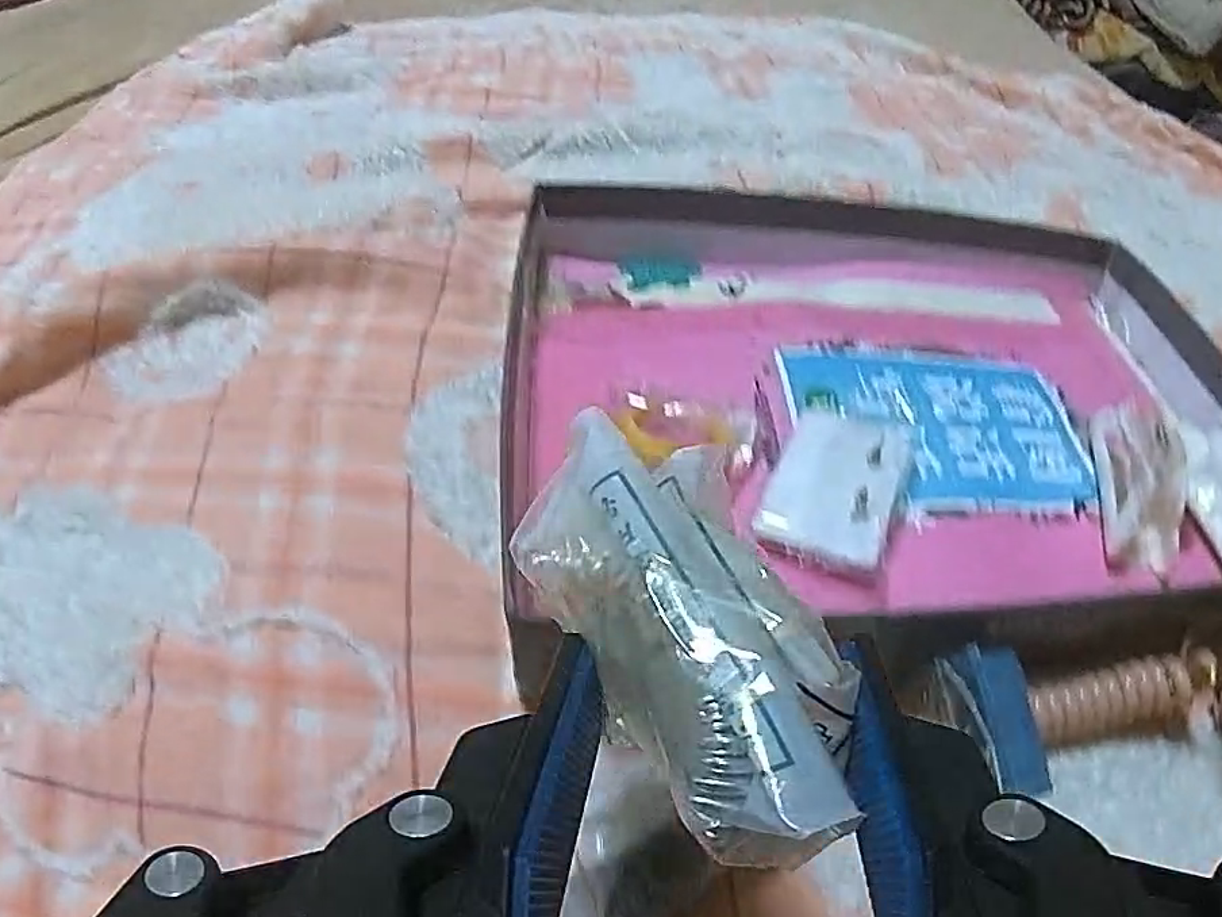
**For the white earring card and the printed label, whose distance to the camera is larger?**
The white earring card.

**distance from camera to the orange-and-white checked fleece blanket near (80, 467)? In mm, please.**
About 239 mm.

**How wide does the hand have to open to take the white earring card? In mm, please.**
About 43 mm.

